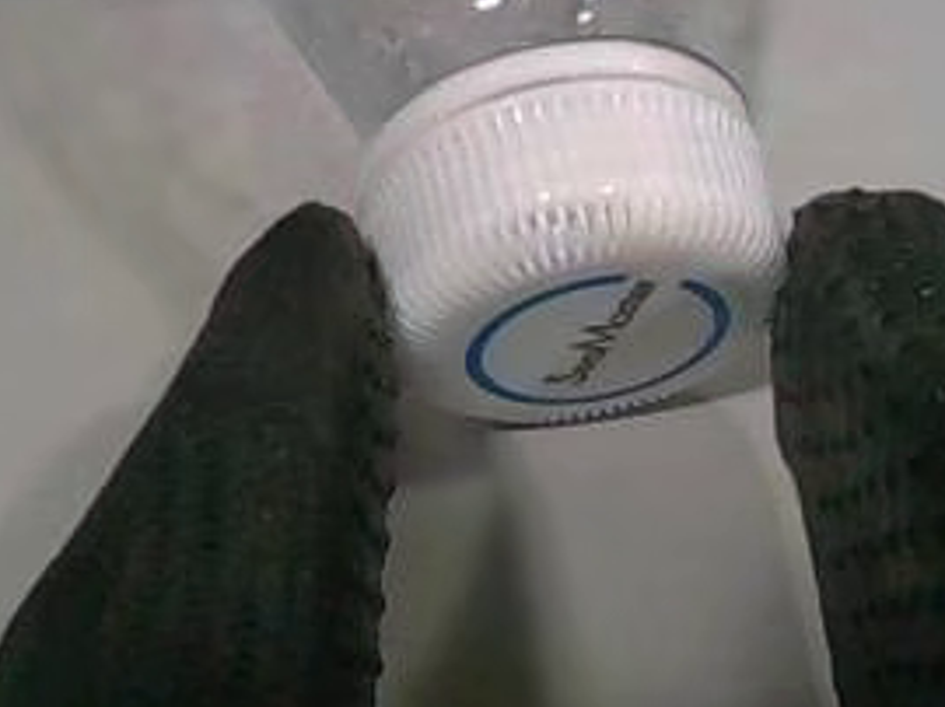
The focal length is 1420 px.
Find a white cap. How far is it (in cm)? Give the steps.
Location: (561, 204)
Endpoints: (389, 273), (768, 188)
Span in pixels = √((768 − 389)² + (273 − 188)²) = 388 px
True span ≈ 2.7 cm
Depth = focal length × true span ÷ span in pixels = 1420 × 2.7 ÷ 388 = 9.9 cm
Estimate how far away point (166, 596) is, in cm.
6.5
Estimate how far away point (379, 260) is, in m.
0.097
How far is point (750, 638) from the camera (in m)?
0.107
